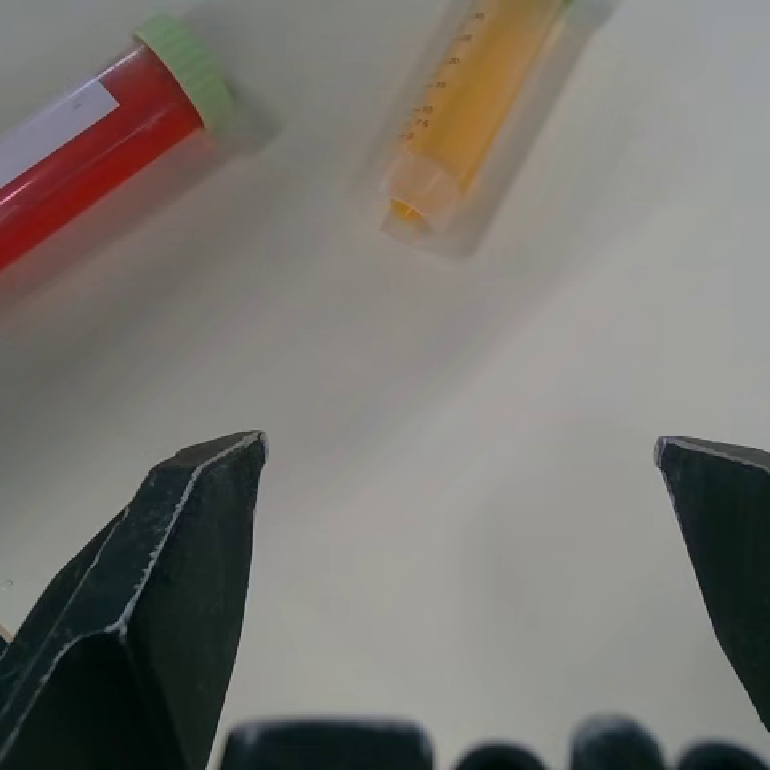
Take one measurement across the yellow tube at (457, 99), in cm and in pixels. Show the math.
Physical span ≈ 2.7 cm
Opposite edges: (427, 84), (501, 123)
Apparent span = sqrt((501 - 427)^2 + (123 - 84)^2) = 84 px
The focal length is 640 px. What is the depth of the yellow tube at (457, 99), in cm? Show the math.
Depth = focal length * physical span / apparent span = 640 * 2.7 / 84 = 20.6 cm
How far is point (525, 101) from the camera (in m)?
0.213
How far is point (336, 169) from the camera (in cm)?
20.2
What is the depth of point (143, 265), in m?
0.189
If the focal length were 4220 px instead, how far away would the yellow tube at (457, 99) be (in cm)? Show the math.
Depth = focal length * physical span / apparent span = 4220 * 2.7 / 84 = 135.6 cm
